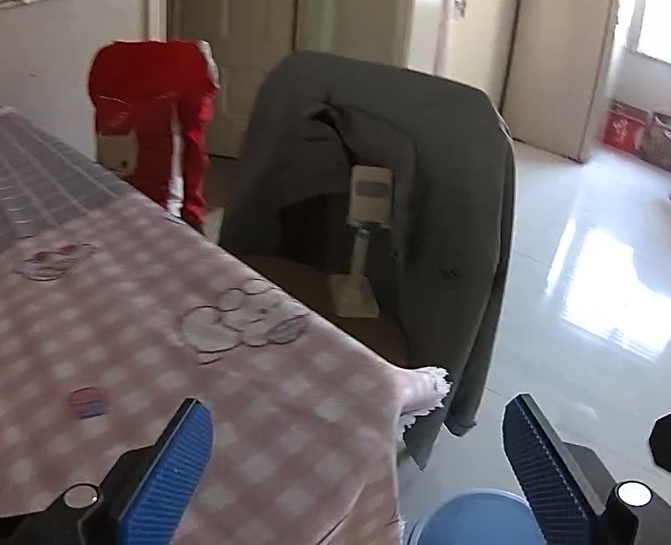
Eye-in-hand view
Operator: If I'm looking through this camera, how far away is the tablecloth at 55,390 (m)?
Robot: 0.215
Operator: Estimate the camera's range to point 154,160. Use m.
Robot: 0.909
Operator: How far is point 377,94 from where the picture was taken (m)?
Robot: 0.682
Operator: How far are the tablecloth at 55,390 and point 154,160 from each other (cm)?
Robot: 79.1
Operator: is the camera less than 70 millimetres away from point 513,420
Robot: no
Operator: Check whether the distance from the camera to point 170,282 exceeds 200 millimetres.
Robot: yes
